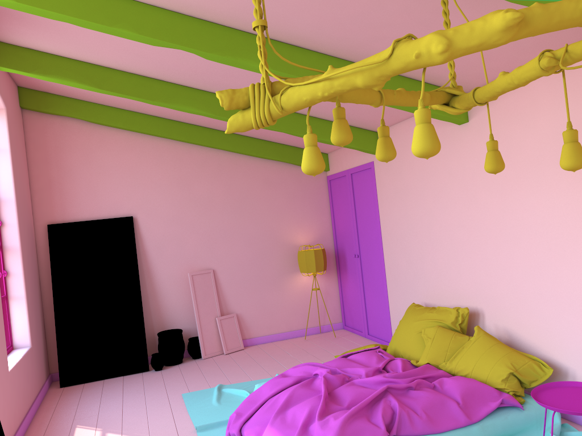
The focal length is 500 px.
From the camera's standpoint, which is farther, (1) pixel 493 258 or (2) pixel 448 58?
(1) pixel 493 258

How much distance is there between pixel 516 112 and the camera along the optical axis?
434 centimetres

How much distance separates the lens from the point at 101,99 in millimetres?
6973

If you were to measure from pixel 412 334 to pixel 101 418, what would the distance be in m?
3.40

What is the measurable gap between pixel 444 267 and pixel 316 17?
10.1ft

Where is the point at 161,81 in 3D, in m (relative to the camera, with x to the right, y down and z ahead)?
(-1.50, -1.65, 5.82)

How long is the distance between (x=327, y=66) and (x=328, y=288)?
15.2ft

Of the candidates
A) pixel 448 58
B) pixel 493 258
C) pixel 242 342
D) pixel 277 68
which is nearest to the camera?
pixel 448 58

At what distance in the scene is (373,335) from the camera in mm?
7428

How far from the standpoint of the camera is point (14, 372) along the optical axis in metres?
5.09

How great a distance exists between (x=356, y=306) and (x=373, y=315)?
0.54m

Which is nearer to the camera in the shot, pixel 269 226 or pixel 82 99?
pixel 82 99

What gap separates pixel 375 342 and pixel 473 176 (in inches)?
129

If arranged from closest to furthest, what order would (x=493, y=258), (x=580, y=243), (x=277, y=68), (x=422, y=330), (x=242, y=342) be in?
(x=580, y=243) → (x=277, y=68) → (x=493, y=258) → (x=422, y=330) → (x=242, y=342)

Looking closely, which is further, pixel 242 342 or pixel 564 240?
pixel 242 342

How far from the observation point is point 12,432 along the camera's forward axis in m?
4.76

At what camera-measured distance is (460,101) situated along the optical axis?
276cm

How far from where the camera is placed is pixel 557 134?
3.96 metres

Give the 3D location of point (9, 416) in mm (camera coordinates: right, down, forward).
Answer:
(-2641, 1817, 4736)

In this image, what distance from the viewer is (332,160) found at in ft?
26.8

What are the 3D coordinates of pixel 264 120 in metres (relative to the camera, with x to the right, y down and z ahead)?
(-0.11, -0.44, 2.16)

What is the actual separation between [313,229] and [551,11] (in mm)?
6806

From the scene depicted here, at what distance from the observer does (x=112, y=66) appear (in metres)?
5.60
